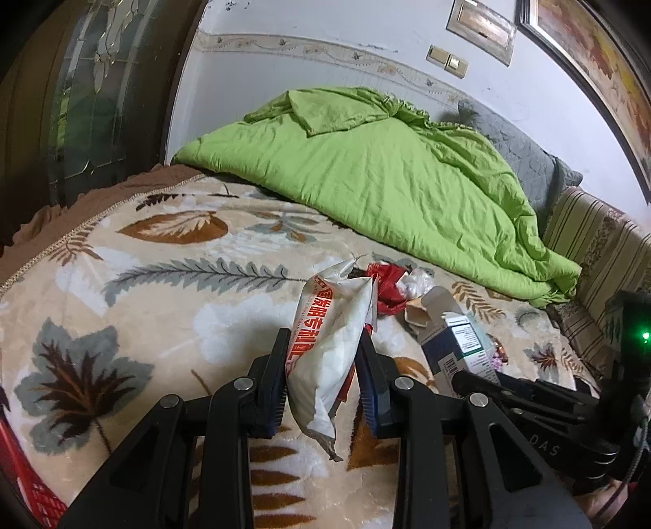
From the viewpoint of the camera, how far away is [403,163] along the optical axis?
588 millimetres

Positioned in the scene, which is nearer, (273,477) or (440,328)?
(273,477)

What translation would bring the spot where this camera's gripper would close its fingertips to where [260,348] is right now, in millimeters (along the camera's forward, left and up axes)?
(76, 55, -32)

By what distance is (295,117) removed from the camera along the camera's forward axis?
1.872ft

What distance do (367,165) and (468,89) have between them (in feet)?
2.184

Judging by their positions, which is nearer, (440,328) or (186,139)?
(440,328)

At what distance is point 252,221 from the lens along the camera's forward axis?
41.0 cm

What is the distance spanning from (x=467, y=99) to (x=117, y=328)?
1151 millimetres

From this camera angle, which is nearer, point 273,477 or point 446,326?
point 273,477

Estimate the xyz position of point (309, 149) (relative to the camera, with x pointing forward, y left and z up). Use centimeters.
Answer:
(53.5, 3.3, 28.2)

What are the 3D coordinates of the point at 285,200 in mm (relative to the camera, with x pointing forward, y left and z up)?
(539, 85, 158)

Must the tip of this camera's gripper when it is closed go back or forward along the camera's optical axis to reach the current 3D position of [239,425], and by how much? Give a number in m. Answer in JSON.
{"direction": "back", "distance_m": 0.073}

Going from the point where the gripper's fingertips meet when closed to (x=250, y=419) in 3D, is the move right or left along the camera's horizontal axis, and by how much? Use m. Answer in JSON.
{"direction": "left", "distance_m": 0.022}

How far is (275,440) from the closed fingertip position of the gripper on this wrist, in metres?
0.087

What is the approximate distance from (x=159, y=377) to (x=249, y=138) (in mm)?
553

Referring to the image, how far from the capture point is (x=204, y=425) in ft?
0.198

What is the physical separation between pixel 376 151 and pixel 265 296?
47.8cm

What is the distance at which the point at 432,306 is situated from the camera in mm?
214

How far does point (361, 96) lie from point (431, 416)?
2.603ft

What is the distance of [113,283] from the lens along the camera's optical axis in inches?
7.56

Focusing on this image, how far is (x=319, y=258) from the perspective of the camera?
34.5cm

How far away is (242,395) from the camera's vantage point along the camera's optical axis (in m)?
0.070

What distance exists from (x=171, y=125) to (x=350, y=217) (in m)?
0.865

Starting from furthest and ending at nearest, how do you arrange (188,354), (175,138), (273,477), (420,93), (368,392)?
(175,138) → (420,93) → (188,354) → (273,477) → (368,392)

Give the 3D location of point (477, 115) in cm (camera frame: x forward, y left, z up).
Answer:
(62.9, -54.1, 54.8)

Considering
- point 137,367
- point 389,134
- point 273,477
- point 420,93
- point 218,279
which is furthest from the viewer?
point 420,93

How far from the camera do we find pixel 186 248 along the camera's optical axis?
11.47 inches
